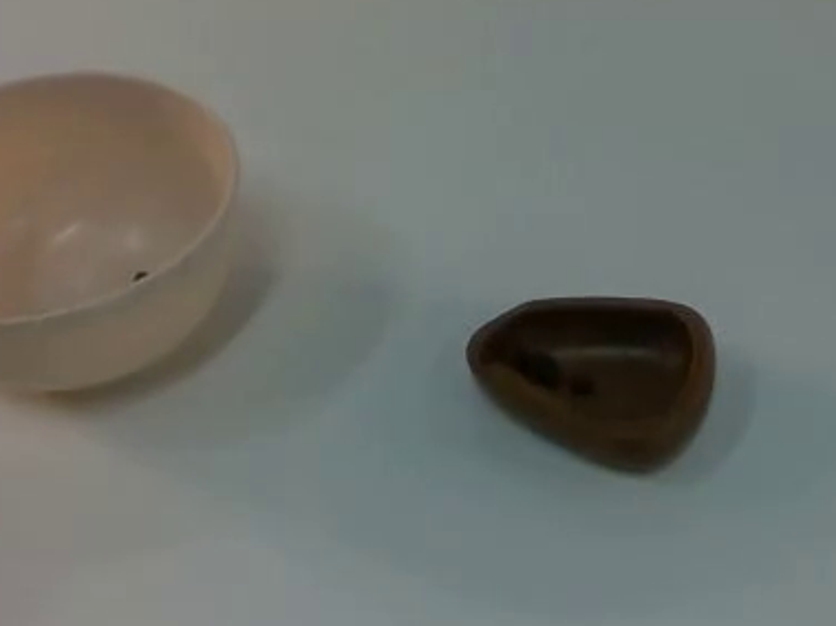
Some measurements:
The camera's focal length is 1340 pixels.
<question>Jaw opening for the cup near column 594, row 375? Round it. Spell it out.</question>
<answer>Nine centimetres</answer>
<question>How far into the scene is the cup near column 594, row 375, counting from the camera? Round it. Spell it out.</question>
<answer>Fifty-two centimetres</answer>
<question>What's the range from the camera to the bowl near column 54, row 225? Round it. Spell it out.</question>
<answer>Fifty-seven centimetres</answer>
